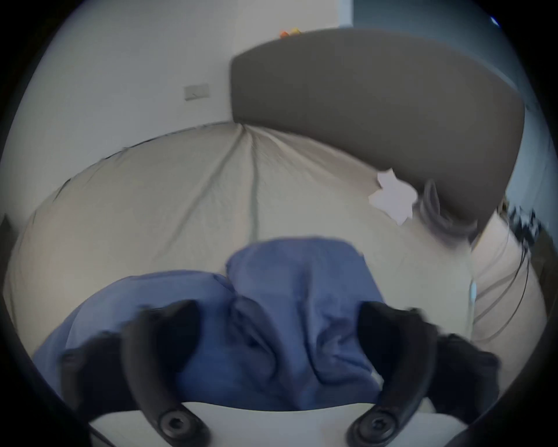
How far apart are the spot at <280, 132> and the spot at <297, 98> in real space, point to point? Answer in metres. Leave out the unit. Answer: 0.190
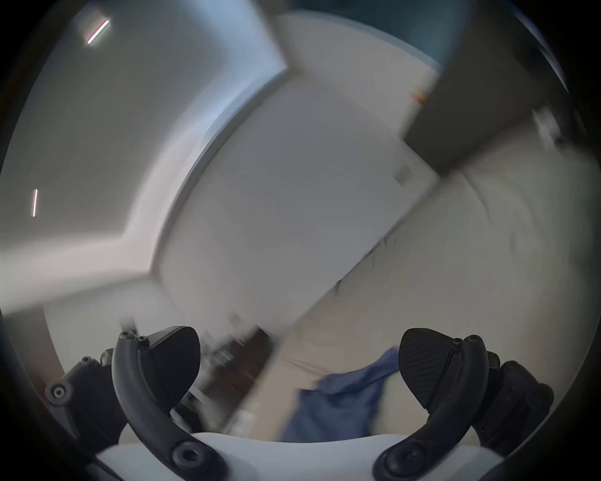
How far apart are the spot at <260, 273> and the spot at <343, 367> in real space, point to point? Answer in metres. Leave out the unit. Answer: 1.313
